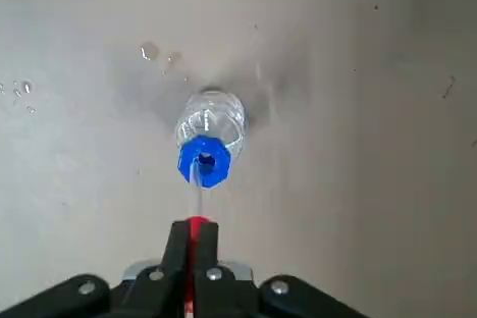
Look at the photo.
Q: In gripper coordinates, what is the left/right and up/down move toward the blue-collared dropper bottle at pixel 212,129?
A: right by 0.4 centimeters, up by 2.0 centimeters
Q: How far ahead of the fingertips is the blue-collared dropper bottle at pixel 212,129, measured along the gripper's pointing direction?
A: 13.0 centimeters
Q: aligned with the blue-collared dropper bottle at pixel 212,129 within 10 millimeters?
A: no
